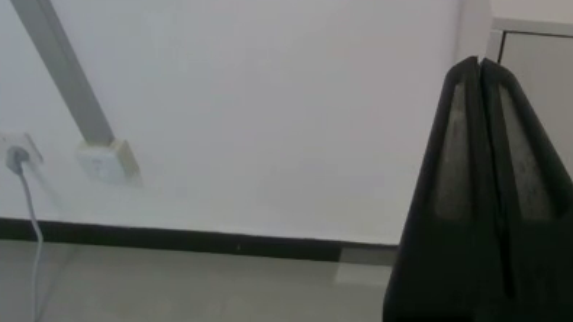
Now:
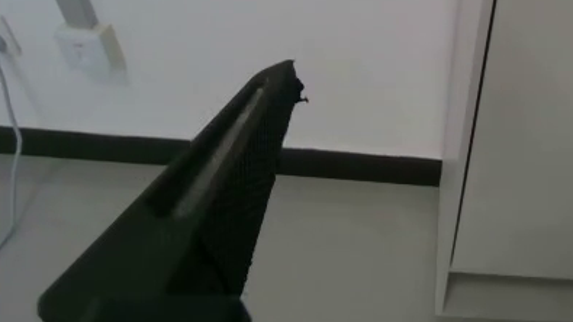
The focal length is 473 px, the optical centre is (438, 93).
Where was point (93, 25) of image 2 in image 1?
[110, 142]
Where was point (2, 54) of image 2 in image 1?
[25, 163]
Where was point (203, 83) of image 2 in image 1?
[211, 186]
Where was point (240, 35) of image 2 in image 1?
[245, 150]
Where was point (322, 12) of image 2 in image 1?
[321, 133]
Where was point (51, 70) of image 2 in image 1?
[70, 175]
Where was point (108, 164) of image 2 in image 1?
[122, 249]
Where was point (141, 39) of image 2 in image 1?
[154, 153]
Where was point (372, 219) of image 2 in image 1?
[367, 302]
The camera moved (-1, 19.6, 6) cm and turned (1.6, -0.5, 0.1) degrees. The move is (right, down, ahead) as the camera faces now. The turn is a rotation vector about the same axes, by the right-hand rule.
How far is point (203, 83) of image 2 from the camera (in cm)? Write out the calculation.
Same point in image 1: (211, 186)
Lens distortion: small
Corrected for the turn = (211, 186) rotated by (-1.6, 0.5, -0.1) degrees = (215, 200)
Shift in y = 200 − 83 = 117 px
Pixels from centre = 200 − 93 = 107 px
Depth = (focal length × move down − pixels from centre × move ahead) ÷ shift = (473 × 19.6 − 107 × 6) ÷ 117 = (9270.8 − 642) ÷ 117 = 8628.8 ÷ 117 = 73.8 cm
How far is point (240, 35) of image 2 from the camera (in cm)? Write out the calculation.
Same point in image 1: (245, 150)
Lens distortion: small
Corrected for the turn = (245, 150) rotated by (-1.6, 0.5, -0.1) degrees = (249, 164)
Shift in y = 164 − 35 = 129 px
Pixels from centre = 164 − 93 = 71 px
Depth = (focal length × move down − pixels from centre × move ahead) ÷ shift = (473 × 19.6 − 71 × 6) ÷ 129 = (9270.8 − 426) ÷ 129 = 8844.8 ÷ 129 = 68.6 cm
